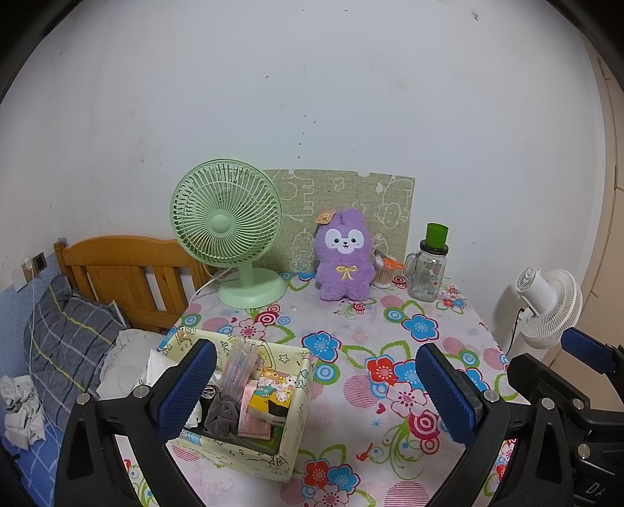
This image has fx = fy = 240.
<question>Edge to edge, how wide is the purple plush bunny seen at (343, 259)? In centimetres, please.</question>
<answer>About 13 cm, judging by the image.</answer>
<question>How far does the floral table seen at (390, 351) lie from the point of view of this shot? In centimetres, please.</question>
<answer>I'd estimate 38 cm.</answer>
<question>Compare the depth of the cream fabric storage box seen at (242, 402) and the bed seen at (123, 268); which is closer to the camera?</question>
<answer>The cream fabric storage box sits closer.</answer>
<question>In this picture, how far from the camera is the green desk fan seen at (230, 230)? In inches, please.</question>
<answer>15 in, roughly.</answer>
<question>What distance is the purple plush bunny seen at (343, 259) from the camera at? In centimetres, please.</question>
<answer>Looks like 50 cm.</answer>
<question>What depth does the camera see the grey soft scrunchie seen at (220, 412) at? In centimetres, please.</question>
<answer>The camera is 22 cm from the grey soft scrunchie seen at (220, 412).</answer>
